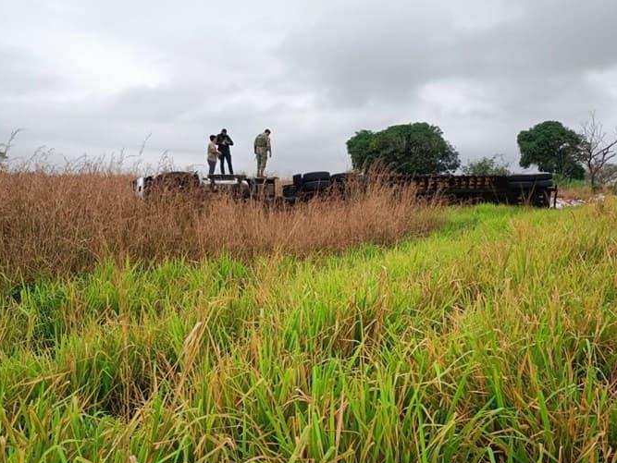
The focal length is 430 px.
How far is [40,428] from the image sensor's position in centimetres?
121

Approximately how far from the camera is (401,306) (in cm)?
223

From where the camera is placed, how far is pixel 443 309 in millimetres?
2175

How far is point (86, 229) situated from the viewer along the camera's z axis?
4.15 m

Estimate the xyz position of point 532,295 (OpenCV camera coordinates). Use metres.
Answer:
(1.14, 0.32, 2.14)

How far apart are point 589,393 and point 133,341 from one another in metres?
1.87

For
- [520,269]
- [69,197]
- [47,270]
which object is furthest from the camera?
[69,197]

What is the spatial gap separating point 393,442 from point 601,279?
77.9 inches

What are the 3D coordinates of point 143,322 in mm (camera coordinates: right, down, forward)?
(-902, 502, 2365)

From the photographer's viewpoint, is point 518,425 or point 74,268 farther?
point 74,268

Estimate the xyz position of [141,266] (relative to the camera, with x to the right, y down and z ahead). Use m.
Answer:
(-1.51, 0.32, 3.89)

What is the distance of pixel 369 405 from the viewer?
4.24 ft

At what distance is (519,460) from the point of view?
1132 millimetres

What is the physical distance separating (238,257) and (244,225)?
0.92m

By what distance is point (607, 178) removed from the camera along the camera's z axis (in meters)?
18.4

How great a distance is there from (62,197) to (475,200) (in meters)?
10.3

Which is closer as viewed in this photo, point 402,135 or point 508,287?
point 508,287

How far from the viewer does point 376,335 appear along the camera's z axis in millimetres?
1922

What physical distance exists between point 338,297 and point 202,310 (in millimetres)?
721

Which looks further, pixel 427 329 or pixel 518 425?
pixel 427 329

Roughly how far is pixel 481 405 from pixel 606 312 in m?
0.94

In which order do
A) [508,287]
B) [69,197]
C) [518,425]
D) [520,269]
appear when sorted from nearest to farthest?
[518,425]
[508,287]
[520,269]
[69,197]

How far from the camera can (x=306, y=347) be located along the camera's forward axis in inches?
70.8
